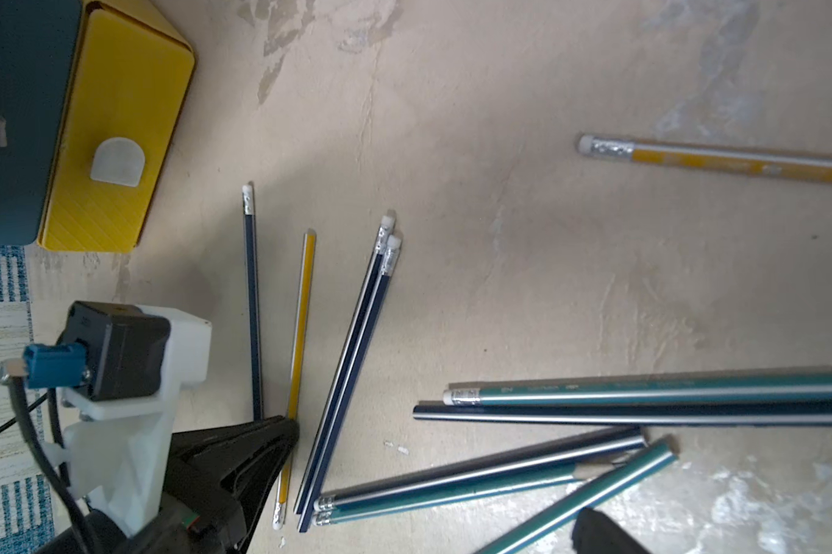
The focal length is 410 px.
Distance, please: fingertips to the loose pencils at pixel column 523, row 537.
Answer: The loose pencils at pixel column 523, row 537 is 0.120 m away.
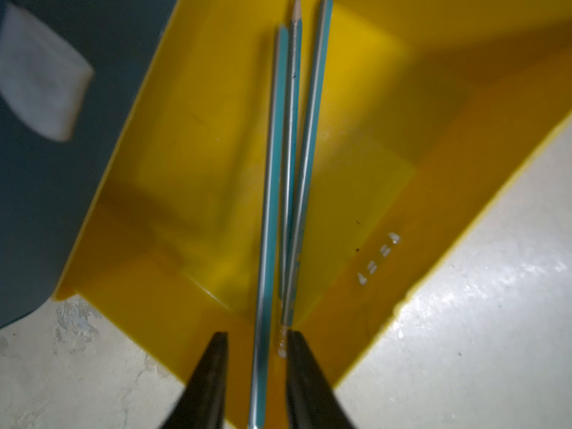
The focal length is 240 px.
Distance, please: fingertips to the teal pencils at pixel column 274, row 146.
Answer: The teal pencils at pixel column 274, row 146 is 0.084 m away.
